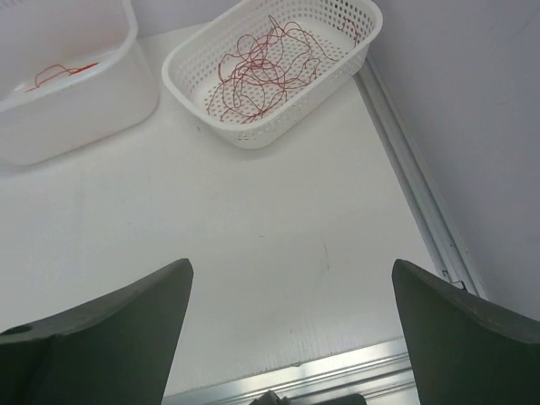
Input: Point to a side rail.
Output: 417,191
